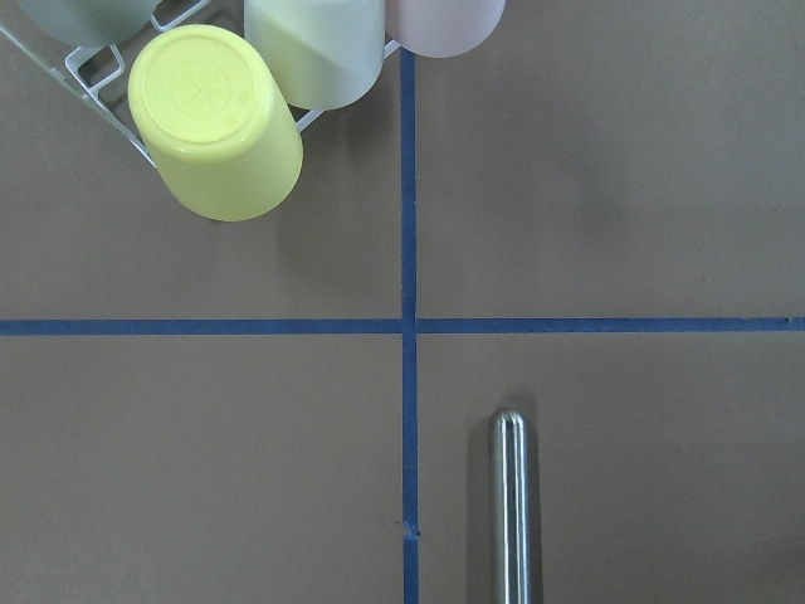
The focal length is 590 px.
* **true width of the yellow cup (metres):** 0.06
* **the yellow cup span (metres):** 0.09
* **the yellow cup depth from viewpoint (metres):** 0.23
